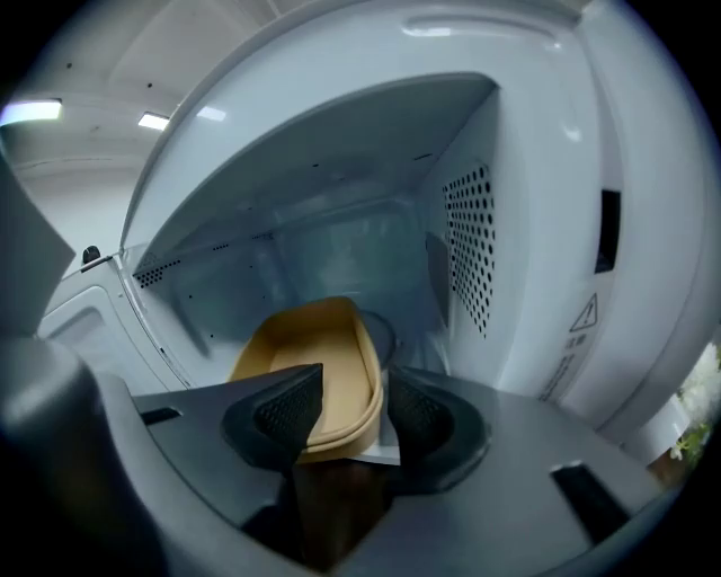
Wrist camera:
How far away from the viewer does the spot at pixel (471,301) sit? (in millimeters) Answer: 74 mm
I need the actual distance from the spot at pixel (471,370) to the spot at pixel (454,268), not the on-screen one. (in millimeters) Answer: 60 mm
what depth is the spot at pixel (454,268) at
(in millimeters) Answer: 98 mm
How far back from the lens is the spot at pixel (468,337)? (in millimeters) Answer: 81 mm
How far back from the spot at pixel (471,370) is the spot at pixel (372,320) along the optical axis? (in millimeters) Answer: 186 mm
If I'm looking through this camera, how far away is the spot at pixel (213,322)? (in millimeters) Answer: 203 mm
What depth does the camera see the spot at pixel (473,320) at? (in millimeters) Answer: 72 mm
